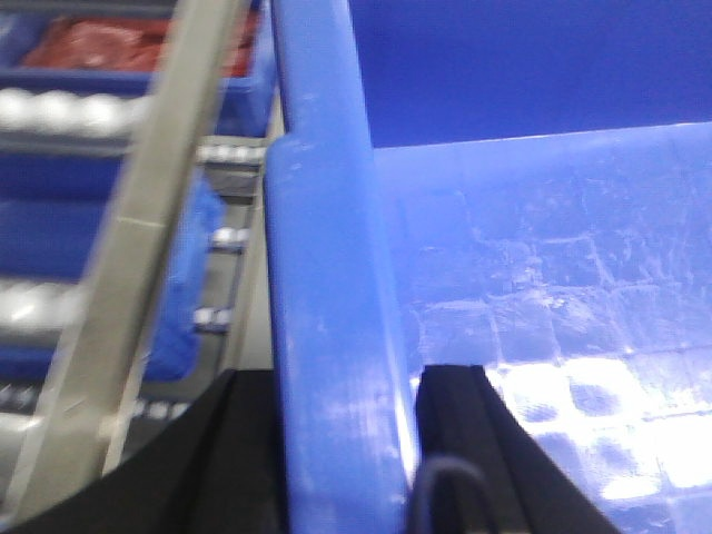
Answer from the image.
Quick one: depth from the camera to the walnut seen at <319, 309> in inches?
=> I don't see any walnut in this image.
